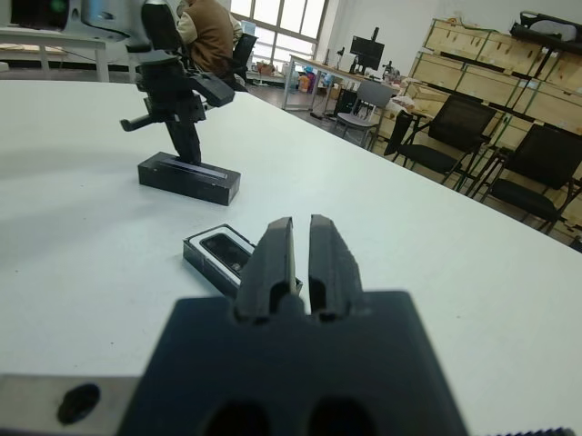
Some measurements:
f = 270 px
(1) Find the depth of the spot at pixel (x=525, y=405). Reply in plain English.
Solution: I'd say 0.7 ft.
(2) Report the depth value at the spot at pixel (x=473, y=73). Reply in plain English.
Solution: 8.1 ft from the camera.
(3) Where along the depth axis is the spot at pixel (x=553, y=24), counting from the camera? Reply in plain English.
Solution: Depth: 6.2 ft.
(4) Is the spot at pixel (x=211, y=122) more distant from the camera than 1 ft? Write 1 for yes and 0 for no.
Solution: 1
